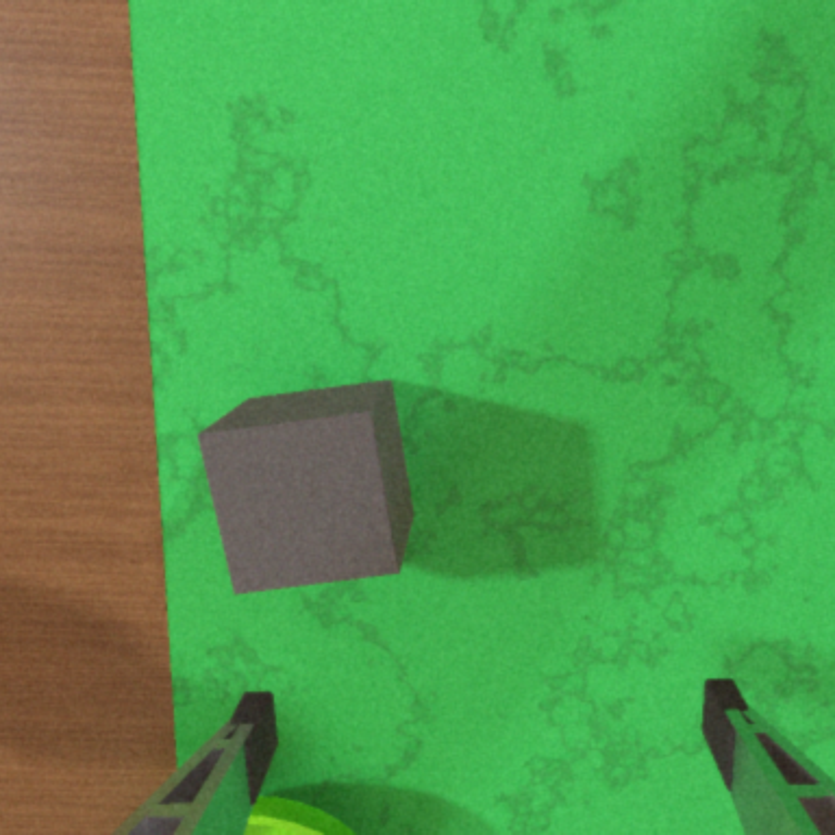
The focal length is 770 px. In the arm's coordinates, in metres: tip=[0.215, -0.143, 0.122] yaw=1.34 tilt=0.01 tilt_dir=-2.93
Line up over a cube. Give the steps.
Cube: at (309, 485)
Going straight down, the gripper lands at: (488, 546)
Gap right in the image ≈ -0.046 m
Gap up in the image ≈ 0.037 m
Image right, in the arm's axes = (cos(yaw), sin(yaw)) = (cos(1.34), sin(1.34)) = (0.229, 0.973)
Image up, in the arm's axes = (-sin(yaw), cos(yaw)) = (-0.973, 0.229)
Move = gap right × image right + gap up × image up = -0.046 × (0.229, 0.973) + 0.037 × (-0.973, 0.229) = (-0.047, -0.036) m
Goal = tip + move = (0.215, -0.143) + (-0.047, -0.036) = (0.168, -0.179) m
Length of the move = √((-0.047)² + (-0.036)²) = 0.059 m
Lined up to begin with (within 0.02 m)? 0.059 ≥ 0.02, so no
